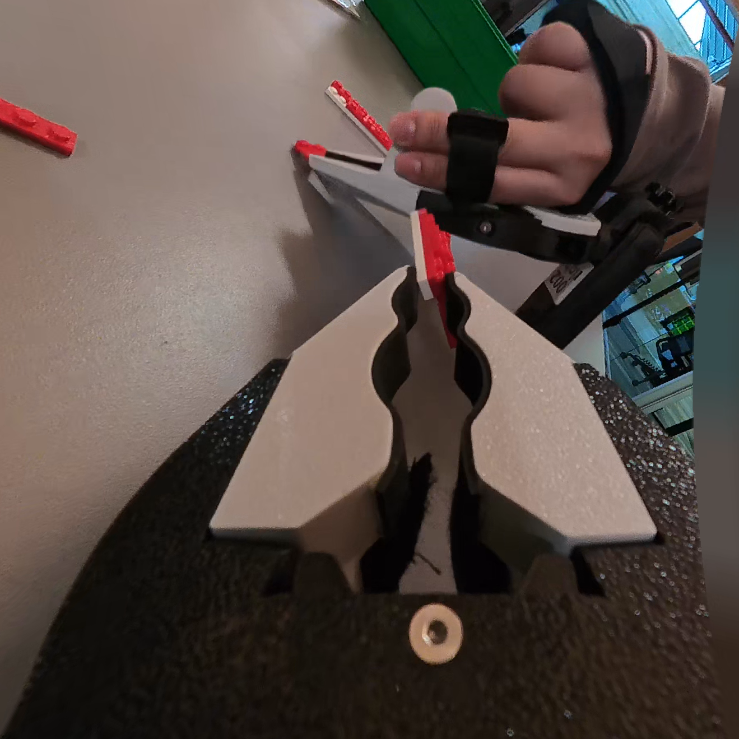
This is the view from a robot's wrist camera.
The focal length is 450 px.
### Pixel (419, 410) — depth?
I'd estimate 21.3 cm.

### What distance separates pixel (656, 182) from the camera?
21.9 cm or so.

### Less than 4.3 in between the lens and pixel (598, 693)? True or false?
true

